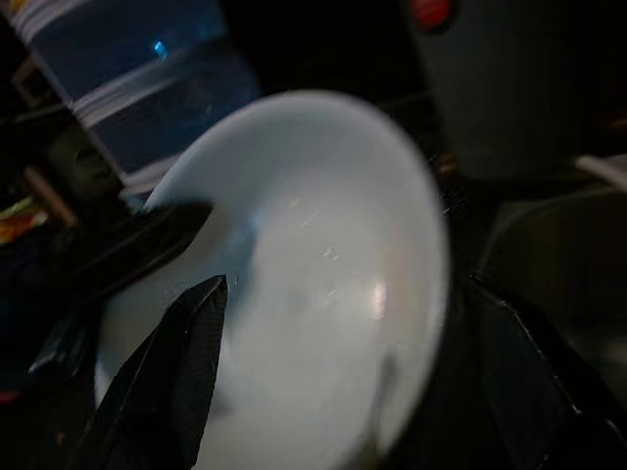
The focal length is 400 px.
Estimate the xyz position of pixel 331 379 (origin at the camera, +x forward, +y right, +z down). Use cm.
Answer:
(15.3, 0.7, 5.9)

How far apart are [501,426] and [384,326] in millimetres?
65

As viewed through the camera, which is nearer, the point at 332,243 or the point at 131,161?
the point at 332,243

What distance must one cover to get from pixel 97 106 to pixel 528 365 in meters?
0.551

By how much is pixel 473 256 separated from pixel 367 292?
0.629ft

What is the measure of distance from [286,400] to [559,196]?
1.016ft

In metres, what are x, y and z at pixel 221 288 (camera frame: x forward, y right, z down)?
(0.101, -0.023, 0.015)

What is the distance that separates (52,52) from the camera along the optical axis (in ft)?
1.527

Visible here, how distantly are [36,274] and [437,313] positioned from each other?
6.36 inches

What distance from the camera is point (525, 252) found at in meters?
0.339

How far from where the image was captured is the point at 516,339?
0.264ft

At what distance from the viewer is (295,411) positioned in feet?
0.478

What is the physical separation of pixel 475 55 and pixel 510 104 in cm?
4.7

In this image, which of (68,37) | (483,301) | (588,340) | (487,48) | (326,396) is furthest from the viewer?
(68,37)

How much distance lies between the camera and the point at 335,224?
0.172 meters

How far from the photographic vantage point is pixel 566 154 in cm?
32.3

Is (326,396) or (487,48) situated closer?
(326,396)

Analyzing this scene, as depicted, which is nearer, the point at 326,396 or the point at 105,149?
the point at 326,396

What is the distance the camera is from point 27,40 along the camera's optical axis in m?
0.456

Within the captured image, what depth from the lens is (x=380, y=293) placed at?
149mm

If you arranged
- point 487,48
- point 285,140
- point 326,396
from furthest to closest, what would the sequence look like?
point 487,48 → point 285,140 → point 326,396

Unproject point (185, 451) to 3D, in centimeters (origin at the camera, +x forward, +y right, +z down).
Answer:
(7.1, -2.3, 4.0)

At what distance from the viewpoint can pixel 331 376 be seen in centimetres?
15.4
